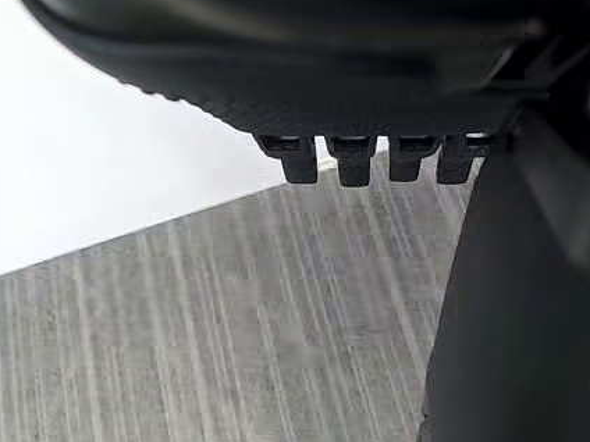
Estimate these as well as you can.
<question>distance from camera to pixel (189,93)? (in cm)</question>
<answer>~6.8 centimeters</answer>
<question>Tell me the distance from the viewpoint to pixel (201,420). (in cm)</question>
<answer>~59.1 centimeters</answer>
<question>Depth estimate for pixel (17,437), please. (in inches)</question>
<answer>~25.7 inches</answer>
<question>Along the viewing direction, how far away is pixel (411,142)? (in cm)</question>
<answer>~10.0 centimeters</answer>
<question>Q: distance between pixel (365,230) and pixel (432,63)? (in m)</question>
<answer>~0.579 meters</answer>
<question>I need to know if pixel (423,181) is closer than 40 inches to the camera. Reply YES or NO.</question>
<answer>YES</answer>
